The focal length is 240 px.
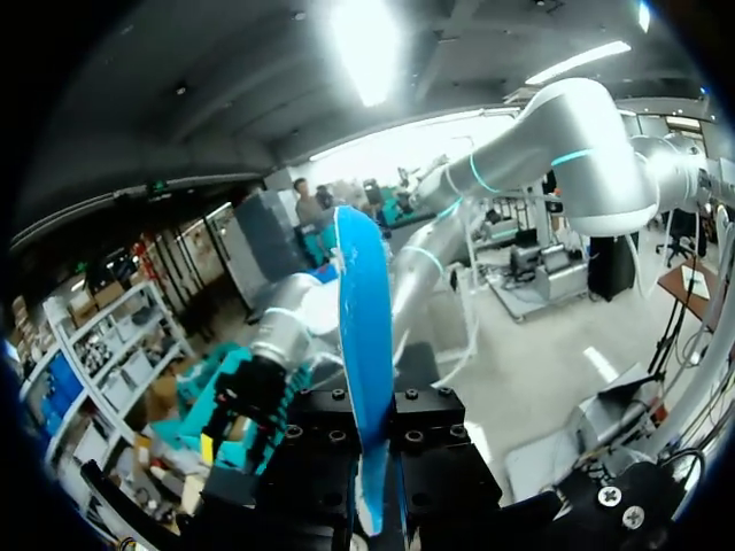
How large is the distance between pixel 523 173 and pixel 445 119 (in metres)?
5.265

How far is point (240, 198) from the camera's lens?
4855 mm

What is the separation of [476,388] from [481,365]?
189mm

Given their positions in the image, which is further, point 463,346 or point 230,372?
point 463,346

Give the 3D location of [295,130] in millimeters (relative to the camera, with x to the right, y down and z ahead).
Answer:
(-1725, -3324, 4356)

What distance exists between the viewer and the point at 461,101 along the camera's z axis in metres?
3.816

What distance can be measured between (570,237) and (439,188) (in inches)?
83.86

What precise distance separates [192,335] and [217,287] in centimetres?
113.1

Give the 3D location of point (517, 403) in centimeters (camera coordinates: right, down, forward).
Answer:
(77.3, 65.6, 103.2)

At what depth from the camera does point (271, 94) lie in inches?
101.18

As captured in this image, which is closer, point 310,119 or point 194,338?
point 194,338

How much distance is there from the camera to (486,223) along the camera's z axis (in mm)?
2899

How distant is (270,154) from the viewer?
481.0cm

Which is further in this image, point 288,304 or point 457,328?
point 457,328

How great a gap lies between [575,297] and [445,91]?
4.744 m

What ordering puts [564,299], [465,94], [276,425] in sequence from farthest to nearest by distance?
[465,94] → [564,299] → [276,425]

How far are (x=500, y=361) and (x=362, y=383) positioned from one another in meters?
1.599

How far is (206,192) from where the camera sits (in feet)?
12.789

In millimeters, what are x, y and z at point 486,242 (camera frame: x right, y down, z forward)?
(1459, -517, 2917)

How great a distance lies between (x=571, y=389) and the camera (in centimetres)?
91.3

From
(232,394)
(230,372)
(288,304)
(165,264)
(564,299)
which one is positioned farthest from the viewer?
(165,264)

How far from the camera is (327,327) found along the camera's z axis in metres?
0.349

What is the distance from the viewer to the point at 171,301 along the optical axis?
104.11 inches
